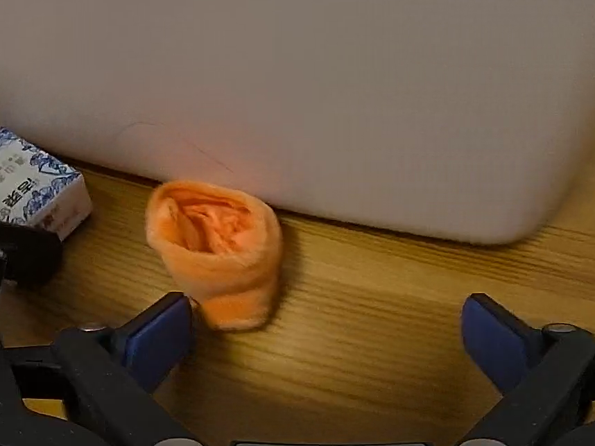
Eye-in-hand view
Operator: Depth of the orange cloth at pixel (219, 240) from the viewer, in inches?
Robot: 6.2
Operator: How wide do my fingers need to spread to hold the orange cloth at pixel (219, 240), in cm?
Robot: 3.7
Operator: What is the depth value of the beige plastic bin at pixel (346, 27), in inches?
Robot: 4.8
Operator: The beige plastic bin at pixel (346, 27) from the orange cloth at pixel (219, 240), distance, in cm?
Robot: 7.5
